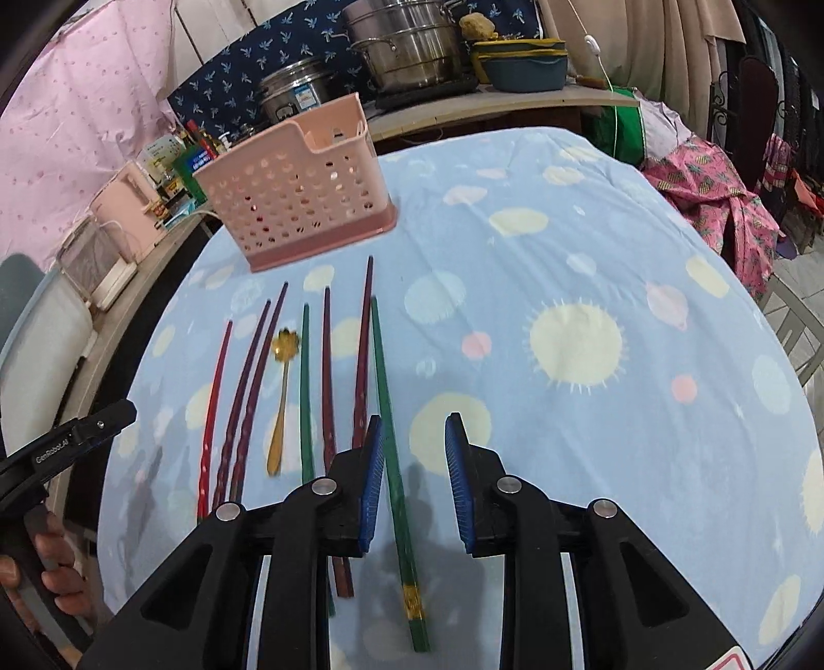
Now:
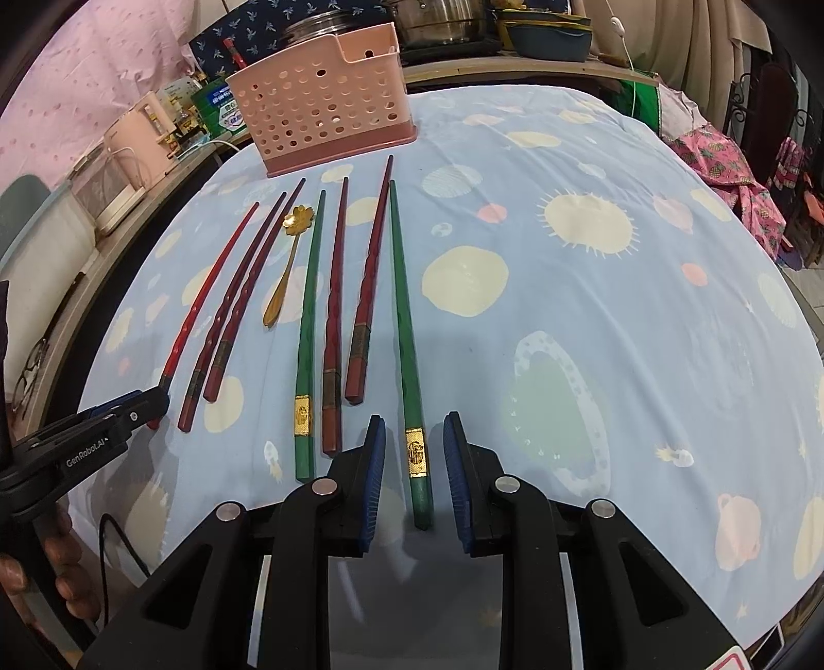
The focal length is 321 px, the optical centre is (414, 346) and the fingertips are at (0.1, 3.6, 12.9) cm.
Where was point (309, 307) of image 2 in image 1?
[307, 460]
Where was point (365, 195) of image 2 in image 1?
[348, 315]
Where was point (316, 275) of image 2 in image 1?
[309, 419]
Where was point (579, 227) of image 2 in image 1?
[566, 356]
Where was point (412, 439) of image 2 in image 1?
[409, 595]
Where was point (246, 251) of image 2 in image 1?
[239, 378]
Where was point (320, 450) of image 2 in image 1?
[336, 594]
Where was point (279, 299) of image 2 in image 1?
[278, 445]
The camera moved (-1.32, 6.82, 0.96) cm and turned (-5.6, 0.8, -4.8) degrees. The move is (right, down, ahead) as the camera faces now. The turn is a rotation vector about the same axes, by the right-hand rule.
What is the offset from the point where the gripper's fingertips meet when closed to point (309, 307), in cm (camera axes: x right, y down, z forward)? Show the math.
Match in image 1: (307, 460)
Lens distortion: too large to triangulate
Depth ≈ 17.4 cm
Right of the camera ≈ -5.9 cm
Down from the camera ≈ -2.2 cm
Offset = (right, down, depth) − fingertips = (-5.9, -2.2, 17.4) − (0.1, 3.6, 12.9) = (-6.0, -5.8, 4.5) cm
If I closed now, would that point be between the fingertips? no
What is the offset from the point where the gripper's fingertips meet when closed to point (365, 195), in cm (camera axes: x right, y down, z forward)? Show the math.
Match in image 1: (348, 315)
Lens distortion: too large to triangulate
Depth ≈ 23.3 cm
Right of the camera ≈ -3.8 cm
Down from the camera ≈ -12.0 cm
Offset = (right, down, depth) − fingertips = (-3.8, -12.0, 23.3) − (0.1, 3.6, 12.9) = (-3.9, -15.6, 10.4) cm
If I closed now, would that point be between the fingertips? no
